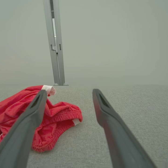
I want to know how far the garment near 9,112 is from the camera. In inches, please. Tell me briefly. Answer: Roughly 7.5 inches.
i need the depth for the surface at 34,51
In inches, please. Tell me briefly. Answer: It's roughly 27.0 inches from the lens.
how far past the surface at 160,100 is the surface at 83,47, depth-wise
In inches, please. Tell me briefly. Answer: It's 11.9 inches farther away.
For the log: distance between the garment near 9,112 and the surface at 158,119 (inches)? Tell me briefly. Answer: 13.3 inches
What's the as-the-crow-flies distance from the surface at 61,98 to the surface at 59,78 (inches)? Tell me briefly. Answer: Straight line: 16.5 inches.
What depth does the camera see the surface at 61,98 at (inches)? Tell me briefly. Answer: Looks like 14.8 inches.
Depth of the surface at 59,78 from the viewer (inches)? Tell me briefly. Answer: About 30.5 inches from the camera.
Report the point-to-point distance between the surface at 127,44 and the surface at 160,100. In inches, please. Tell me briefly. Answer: About 16.1 inches.
